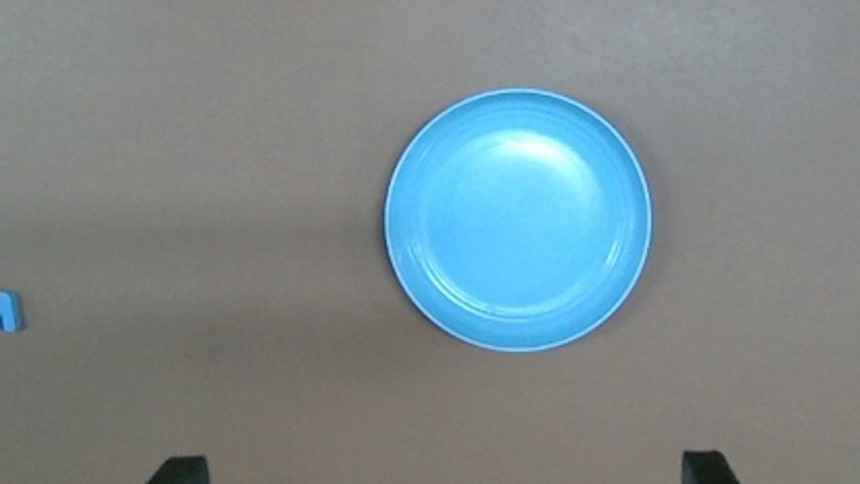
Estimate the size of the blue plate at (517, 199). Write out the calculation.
Physical size ~ 19.9 cm
Edge pixels: (385, 220), (650, 220)
Apparent size = 650 - 385 = 265 px
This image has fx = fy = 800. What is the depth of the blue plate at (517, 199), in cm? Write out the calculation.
Depth = focal length * physical size / apparent size = 800 * 19.9 / 265 = 60.1 cm
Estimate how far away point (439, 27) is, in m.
0.609
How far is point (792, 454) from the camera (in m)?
0.636
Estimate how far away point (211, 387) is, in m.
0.633
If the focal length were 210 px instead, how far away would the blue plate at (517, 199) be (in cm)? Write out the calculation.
Depth = focal length * physical size / apparent size = 210 * 19.9 / 265 = 15.8 cm
